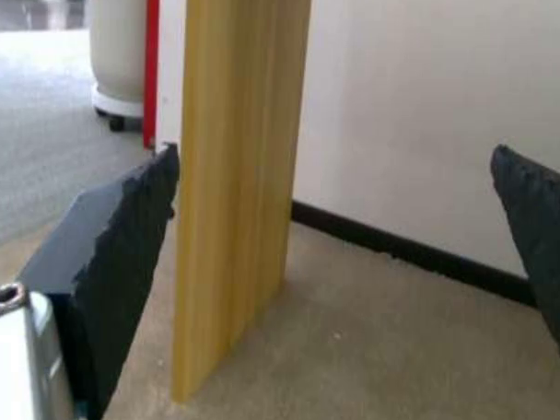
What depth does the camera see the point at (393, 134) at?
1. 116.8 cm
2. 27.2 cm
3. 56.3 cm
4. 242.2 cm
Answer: 1
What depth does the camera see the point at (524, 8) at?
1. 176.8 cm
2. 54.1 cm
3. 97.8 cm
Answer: 3
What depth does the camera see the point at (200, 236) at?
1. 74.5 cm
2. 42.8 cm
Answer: 1
